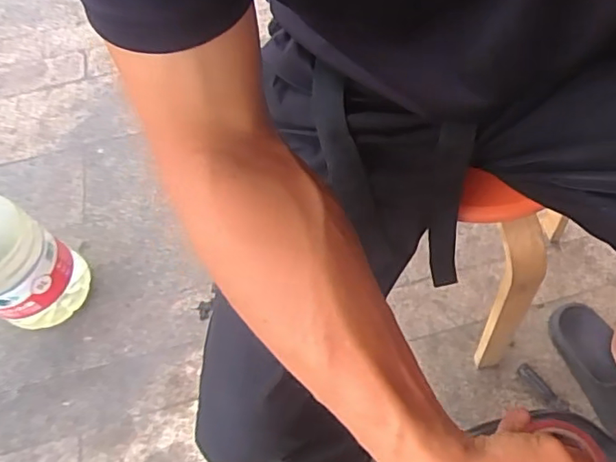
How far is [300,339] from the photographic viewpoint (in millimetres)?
298

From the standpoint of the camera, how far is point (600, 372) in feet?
2.767

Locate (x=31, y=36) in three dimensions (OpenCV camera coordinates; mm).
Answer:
(-684, -495, 1457)

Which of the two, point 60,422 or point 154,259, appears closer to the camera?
point 60,422

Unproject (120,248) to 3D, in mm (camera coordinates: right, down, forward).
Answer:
(-350, 29, 1118)

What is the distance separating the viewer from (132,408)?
969 mm

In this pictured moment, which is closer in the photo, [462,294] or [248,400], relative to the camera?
[248,400]

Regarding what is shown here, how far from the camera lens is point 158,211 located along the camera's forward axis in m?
1.173

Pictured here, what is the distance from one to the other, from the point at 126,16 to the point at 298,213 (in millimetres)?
126

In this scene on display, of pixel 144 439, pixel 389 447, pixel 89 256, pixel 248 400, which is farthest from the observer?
pixel 89 256

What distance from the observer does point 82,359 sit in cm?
103.0

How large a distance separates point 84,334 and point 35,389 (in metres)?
0.108

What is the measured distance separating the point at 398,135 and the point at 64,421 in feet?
2.533

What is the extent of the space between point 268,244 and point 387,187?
0.227 metres

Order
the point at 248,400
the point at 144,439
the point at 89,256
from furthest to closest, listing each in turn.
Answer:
the point at 89,256 → the point at 144,439 → the point at 248,400

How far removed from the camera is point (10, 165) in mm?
1249

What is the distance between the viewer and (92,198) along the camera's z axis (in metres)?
1.184

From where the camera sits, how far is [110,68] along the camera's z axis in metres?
1.389

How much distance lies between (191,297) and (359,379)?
80.3cm

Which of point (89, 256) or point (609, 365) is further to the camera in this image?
point (89, 256)

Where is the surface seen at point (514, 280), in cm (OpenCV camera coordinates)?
(22.9, 5.4, 59.2)

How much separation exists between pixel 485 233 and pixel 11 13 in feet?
4.377

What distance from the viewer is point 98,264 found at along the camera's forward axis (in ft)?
3.590
